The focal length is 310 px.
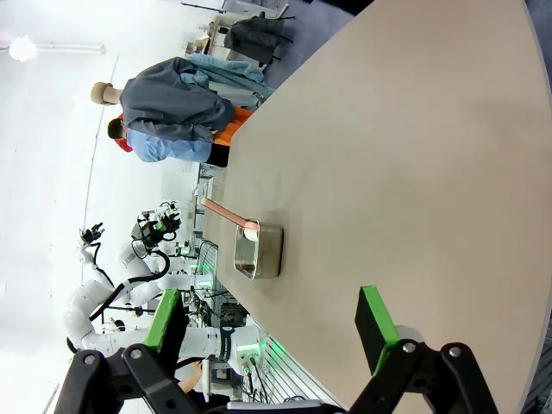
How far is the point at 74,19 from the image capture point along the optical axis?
10.116ft

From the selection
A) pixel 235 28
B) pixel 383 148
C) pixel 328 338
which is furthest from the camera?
pixel 235 28

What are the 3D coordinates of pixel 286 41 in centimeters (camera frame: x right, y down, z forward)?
(11.9, -207.6, 343.0)

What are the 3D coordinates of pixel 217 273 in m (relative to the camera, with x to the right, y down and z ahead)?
(-0.235, 0.243, 1.218)

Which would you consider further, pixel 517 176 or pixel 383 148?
pixel 383 148

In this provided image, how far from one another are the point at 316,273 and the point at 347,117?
0.828 ft

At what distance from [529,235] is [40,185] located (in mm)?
5190

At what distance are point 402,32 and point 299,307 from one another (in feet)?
1.528

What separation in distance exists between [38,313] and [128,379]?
5.445 metres

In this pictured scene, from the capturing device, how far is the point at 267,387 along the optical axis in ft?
3.218

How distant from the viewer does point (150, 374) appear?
8.0cm

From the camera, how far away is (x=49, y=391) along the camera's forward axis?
3.101 metres

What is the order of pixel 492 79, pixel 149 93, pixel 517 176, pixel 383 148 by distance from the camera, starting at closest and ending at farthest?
1. pixel 517 176
2. pixel 492 79
3. pixel 383 148
4. pixel 149 93

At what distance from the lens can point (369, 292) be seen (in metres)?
0.127

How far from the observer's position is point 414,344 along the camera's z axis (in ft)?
0.303

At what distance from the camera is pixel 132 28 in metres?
3.576

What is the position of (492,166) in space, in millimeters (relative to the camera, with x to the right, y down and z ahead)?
(188, -40, 226)

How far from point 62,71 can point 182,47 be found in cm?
198.1

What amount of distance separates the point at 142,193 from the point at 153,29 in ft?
8.056

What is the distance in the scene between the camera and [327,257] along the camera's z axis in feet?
1.551

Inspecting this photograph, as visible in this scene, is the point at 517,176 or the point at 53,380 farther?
the point at 53,380

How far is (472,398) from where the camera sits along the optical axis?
65 millimetres

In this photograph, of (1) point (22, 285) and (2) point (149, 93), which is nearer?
(2) point (149, 93)
